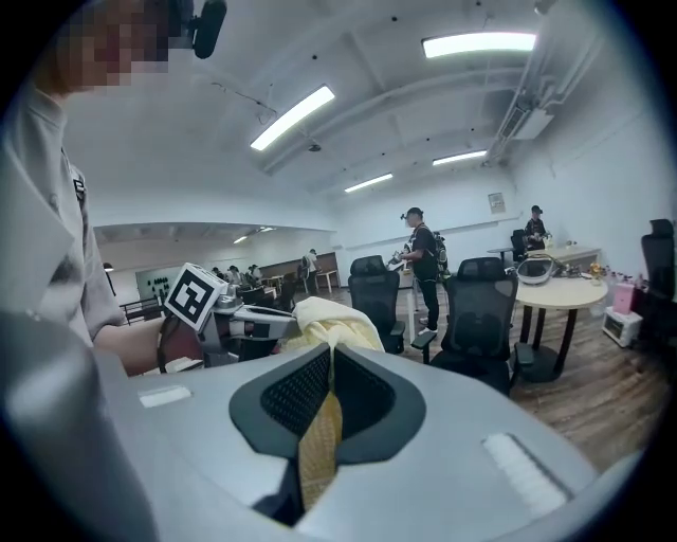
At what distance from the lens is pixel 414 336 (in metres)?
1.72

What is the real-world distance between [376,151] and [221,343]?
4003 millimetres

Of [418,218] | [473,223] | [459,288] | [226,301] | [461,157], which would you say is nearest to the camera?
[226,301]

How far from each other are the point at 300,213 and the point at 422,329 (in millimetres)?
3645

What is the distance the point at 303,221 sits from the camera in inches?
156.32

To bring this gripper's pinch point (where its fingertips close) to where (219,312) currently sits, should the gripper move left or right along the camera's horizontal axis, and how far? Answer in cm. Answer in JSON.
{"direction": "left", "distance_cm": 13.8}

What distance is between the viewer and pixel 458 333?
90.8 cm

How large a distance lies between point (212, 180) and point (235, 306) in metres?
3.08

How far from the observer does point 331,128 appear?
226.4 cm

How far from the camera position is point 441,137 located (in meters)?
2.44

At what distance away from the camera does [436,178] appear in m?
3.62

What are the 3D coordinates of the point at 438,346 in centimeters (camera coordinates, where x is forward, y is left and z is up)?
(152.4, -115.6, -90.7)

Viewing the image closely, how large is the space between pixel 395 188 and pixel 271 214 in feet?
11.32

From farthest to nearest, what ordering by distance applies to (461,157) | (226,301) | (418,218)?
(461,157)
(418,218)
(226,301)

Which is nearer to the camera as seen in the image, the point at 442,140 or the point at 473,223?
the point at 442,140

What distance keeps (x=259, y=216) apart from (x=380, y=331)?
114.54 inches

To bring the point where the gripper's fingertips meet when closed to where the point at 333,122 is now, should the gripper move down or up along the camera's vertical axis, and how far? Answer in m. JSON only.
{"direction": "up", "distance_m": 2.437}

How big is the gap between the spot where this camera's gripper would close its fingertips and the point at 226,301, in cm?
16.5

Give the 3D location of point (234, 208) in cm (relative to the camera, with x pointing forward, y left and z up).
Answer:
(244.8, 178.9, 102.8)

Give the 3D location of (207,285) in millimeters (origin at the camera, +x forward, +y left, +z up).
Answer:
(165, 157, -23)

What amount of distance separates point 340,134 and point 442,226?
11.037 feet

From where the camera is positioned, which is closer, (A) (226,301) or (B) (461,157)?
(A) (226,301)

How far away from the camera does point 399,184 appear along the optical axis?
4.15 meters

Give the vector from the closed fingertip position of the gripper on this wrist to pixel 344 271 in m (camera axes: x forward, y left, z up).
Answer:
(5.419, -0.285, -0.119)

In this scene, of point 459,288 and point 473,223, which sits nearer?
point 459,288

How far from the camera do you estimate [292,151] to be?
2.65 m

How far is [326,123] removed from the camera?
2066mm
